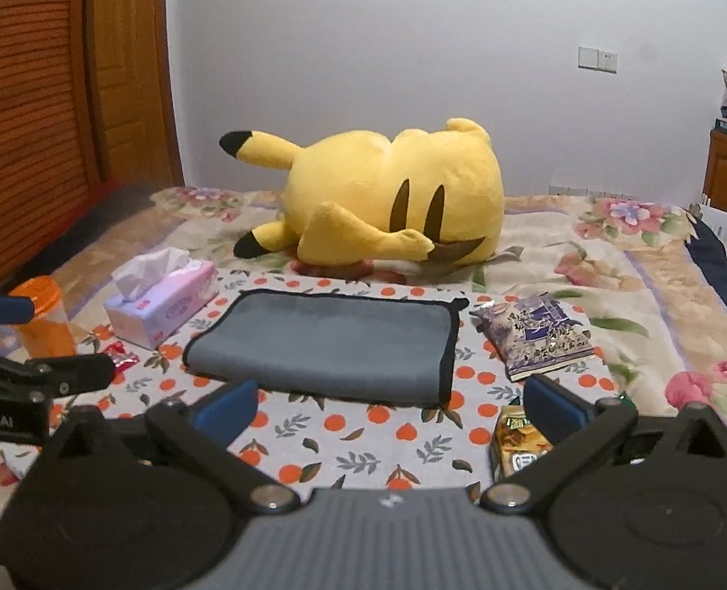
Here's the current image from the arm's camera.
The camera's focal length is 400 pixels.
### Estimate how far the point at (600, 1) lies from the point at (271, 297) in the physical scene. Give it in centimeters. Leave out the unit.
165.5

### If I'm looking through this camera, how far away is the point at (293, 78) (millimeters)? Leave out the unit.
1578

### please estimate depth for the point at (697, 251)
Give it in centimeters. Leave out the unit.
64.6

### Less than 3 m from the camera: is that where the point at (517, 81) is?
yes

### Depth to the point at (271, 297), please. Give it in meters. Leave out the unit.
0.562

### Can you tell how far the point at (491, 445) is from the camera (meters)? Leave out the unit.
0.322

